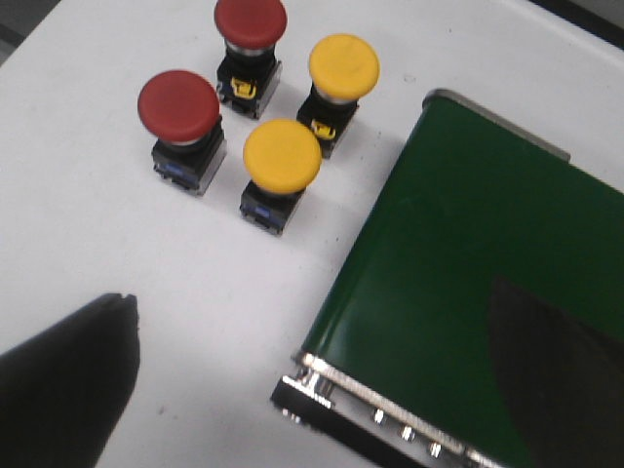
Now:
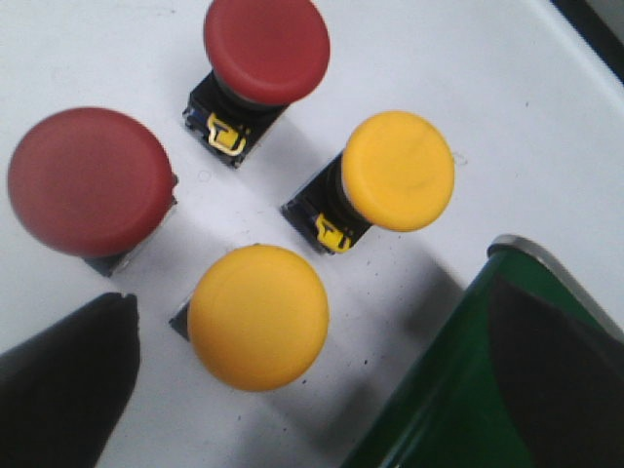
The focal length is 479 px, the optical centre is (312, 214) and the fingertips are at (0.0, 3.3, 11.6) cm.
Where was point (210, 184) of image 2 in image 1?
[244, 133]
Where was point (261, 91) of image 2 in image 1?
[253, 41]
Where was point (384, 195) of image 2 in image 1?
[337, 80]
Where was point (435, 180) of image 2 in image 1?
[365, 64]
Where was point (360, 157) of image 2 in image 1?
[317, 63]
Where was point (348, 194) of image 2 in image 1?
[319, 90]
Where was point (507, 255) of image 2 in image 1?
[433, 102]
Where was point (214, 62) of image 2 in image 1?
[224, 35]
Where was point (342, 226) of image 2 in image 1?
[328, 123]
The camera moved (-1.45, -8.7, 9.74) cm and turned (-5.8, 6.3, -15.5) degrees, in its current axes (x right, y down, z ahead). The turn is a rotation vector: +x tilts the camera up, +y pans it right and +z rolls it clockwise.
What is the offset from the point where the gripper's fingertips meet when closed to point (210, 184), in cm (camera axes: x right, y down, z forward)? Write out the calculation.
In image 1: (244, 133)
Lens distortion: small
Corrected for the turn = (244, 133) rotated by (5.8, -6.3, 15.5) degrees = (220, 57)
Shift in y = 57 − 184 = -127 px
Pixels from centre = 57 − 214 = -157 px
Depth = (focal length × move down − pixels from centre × move ahead) / shift = (479 × (-8.7) − (-157) × 9.74) / (-127) = (-4167.3 − (-1529.18)) / (-127) = -2638.12 / (-127) = 20.8 cm
Right of the camera = (x − centre x) × depth / focal length = (210 − 312) × 20.8 / 479 = -4.4 cm
Down from the camera = (y − centre y) × depth / focal length = (184 − 214) × 20.8 / 479 = -1.3 cm
From the fingertips = (right, down, depth) − fingertips = (-4.4, -1.3, 20.8) − (0.0, 3.3, 11.6) = (-4.4, -4.6, 9.2) cm
If I closed now, would that point be between the fingertips? no
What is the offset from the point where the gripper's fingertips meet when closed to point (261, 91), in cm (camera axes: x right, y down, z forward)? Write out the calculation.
In image 1: (253, 41)
Lens distortion: small
Corrected for the turn = (253, 41) rotated by (5.8, -6.3, 15.5) degrees = (254, -36)
Shift in y = -36 − 91 = -127 px
Pixels from centre = -36 − 214 = -250 px
Depth = (focal length × move down − pixels from centre × move ahead) / shift = (479 × (-8.7) − (-250) × 9.74) / (-127) = (-4167.3 − (-2435)) / (-127) = -1732.3 / (-127) = 13.6 cm
Right of the camera = (x − centre x) × depth / focal length = (261 − 312) × 13.6 / 479 = -1.4 cm
Down from the camera = (y − centre y) × depth / focal length = (91 − 214) × 13.6 / 479 = -3.5 cm
From the fingertips = (right, down, depth) − fingertips = (-1.4, -3.5, 13.6) − (0.0, 3.3, 11.6) = (-1.4, -6.8, 2.0) cm
If I closed now, would that point be between the fingertips? no
